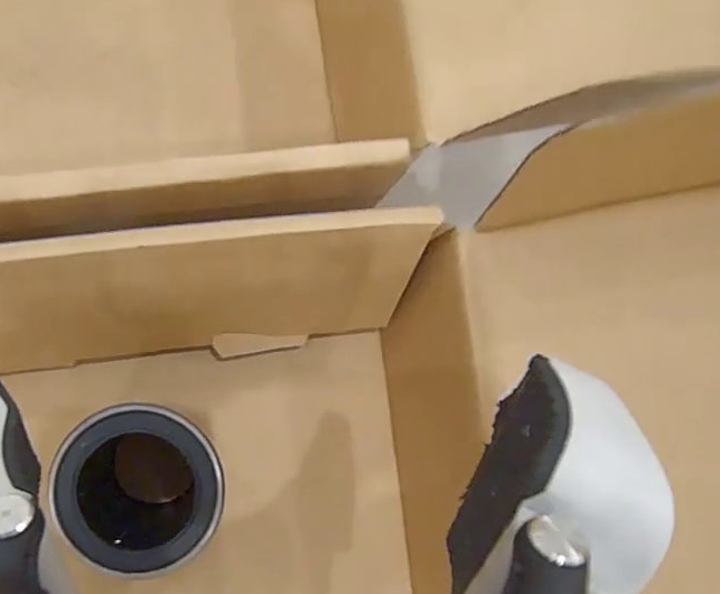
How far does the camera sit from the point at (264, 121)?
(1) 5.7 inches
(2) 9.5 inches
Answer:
2
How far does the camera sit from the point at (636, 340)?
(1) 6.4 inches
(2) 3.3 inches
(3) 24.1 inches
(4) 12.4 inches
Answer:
1
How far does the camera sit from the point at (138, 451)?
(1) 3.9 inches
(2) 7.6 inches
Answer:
2
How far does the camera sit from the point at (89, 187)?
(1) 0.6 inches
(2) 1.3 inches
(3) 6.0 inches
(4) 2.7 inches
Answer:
3
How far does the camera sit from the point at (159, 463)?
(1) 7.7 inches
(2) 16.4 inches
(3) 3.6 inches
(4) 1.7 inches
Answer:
1
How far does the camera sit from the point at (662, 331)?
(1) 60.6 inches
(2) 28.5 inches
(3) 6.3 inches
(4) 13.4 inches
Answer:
3
